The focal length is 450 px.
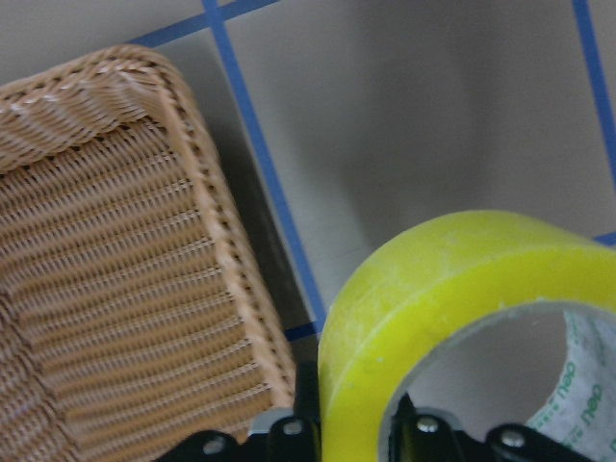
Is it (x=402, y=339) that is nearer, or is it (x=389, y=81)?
(x=402, y=339)

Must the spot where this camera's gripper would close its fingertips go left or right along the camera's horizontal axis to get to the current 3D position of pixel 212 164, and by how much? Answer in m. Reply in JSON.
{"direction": "left", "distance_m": 0.071}

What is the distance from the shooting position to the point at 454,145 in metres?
0.319

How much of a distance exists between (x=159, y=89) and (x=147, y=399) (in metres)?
0.235

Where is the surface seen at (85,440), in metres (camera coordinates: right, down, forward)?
(-0.180, 0.167, 0.351)

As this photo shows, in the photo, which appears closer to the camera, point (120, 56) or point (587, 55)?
point (120, 56)

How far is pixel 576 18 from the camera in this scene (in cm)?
30.0

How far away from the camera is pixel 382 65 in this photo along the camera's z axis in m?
0.311

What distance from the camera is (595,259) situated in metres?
0.113

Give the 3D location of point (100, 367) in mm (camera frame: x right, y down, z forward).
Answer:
(-162, 105, 341)

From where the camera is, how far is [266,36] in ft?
1.019

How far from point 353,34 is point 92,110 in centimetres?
18.0

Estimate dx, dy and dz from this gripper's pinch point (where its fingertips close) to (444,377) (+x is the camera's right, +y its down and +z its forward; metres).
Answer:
(0.092, 0.058, 0.191)

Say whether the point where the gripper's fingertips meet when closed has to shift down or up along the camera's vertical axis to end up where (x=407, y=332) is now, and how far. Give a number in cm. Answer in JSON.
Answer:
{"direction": "up", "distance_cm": 3.1}

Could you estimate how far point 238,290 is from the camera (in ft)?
0.943

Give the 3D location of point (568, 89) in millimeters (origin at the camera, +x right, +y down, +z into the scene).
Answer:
(178, -98, 309)

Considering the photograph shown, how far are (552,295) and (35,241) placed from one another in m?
0.337

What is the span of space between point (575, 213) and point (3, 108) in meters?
0.378

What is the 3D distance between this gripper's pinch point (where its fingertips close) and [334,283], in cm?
18.1

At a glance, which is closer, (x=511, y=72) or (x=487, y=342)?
(x=511, y=72)

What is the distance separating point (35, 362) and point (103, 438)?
8.0 centimetres

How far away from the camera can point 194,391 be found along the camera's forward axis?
1.136 feet

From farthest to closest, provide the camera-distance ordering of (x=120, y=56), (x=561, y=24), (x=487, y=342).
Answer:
(x=487, y=342)
(x=561, y=24)
(x=120, y=56)

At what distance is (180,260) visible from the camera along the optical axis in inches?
13.00

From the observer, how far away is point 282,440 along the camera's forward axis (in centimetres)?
10.9

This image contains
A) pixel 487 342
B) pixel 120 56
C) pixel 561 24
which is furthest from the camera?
pixel 487 342
